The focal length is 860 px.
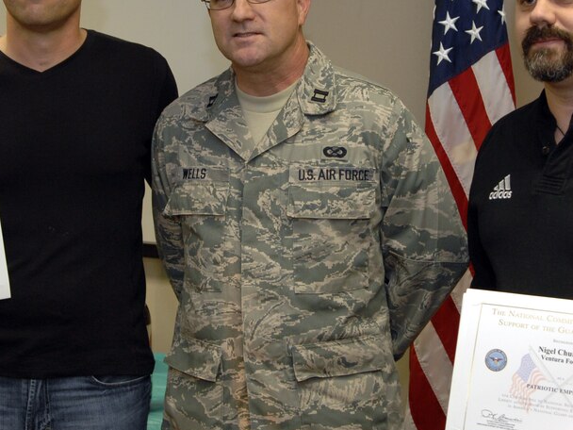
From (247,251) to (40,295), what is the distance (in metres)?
0.42

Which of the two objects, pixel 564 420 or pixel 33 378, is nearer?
pixel 564 420

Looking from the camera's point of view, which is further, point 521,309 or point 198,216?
point 198,216

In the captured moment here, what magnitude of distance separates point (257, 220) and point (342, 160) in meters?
0.20

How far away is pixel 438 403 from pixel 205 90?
46.4 inches

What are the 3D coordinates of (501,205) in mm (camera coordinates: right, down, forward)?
(355, -16, 1400)

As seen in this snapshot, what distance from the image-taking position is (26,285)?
1698 millimetres

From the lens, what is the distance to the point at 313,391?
159 centimetres

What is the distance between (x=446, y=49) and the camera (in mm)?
2384

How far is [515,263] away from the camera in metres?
1.35

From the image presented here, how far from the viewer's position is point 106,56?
1826mm

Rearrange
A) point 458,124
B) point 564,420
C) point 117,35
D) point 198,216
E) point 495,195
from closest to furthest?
point 564,420, point 495,195, point 198,216, point 458,124, point 117,35

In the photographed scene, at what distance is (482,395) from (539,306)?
0.16m

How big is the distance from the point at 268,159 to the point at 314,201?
0.12 metres

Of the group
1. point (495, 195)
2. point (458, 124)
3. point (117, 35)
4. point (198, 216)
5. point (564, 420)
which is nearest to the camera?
point (564, 420)

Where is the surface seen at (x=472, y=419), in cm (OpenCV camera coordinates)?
(28, 30, 126)

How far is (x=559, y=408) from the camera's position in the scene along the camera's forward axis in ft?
3.96

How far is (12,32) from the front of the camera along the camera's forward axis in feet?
5.80

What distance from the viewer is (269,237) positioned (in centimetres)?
162

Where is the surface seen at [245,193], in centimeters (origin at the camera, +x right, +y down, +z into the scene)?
(-8, -4, 164)

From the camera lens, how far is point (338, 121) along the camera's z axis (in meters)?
1.67

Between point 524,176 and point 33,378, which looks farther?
point 33,378

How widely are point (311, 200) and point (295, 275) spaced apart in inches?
5.7
